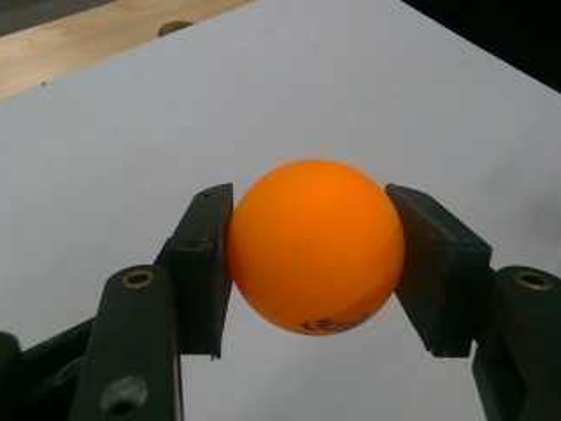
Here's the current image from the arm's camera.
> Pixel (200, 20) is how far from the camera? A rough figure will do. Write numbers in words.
four hundred eleven millimetres
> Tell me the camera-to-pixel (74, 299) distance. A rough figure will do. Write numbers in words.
two hundred seven millimetres
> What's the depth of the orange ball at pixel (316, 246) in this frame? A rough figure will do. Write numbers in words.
eighty millimetres
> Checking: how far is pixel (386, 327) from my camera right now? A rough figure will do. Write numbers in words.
two hundred thirty-three millimetres
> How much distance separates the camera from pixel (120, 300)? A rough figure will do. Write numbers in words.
sixty-five millimetres
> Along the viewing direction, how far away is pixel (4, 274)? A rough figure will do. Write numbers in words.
two hundred seven millimetres
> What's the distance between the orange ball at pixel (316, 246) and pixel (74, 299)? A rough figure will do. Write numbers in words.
one hundred eighty-one millimetres
